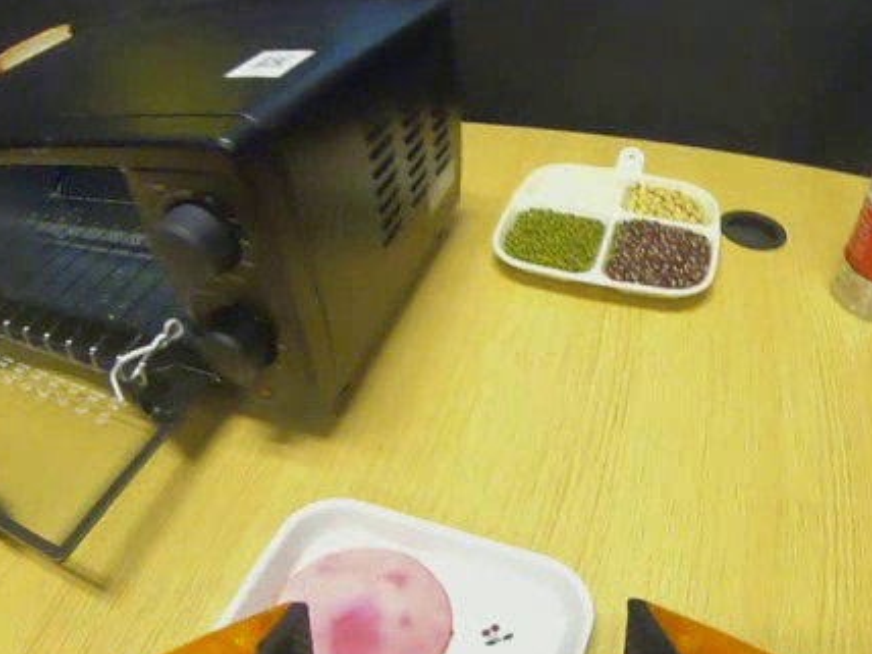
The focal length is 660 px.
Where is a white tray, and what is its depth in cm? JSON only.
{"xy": [571, 186], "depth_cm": 49.8}
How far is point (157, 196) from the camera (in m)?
0.247
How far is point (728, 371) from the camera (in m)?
0.359
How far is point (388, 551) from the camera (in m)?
0.279
